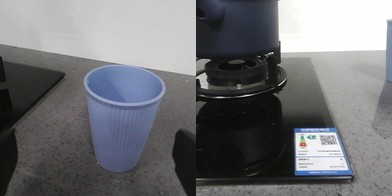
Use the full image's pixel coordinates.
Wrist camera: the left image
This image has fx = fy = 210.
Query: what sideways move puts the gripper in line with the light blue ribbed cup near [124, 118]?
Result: 2.4 centimetres right.
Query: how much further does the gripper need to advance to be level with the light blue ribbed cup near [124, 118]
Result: ~7.1 centimetres.
